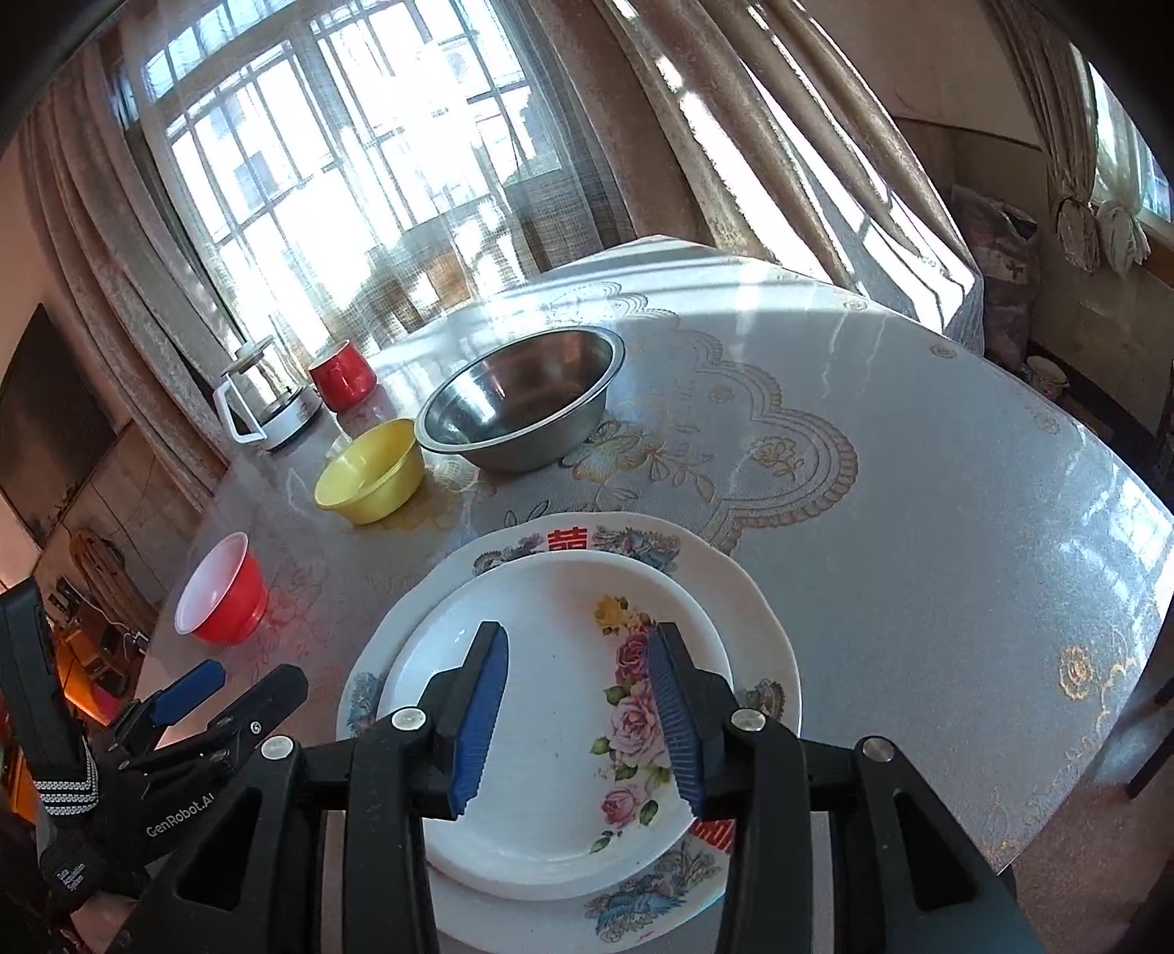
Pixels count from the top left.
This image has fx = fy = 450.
Q: If the photo were rotated a quarter turn clockwise, would the red bowl @ (x=221, y=604) end up nearer the top or bottom?
A: top
Q: If you guide a person facing the camera toward the red bowl @ (x=221, y=604) by clock directions, with 12 straight ahead, is it closer to 3 o'clock or 9 o'clock?
A: 3 o'clock
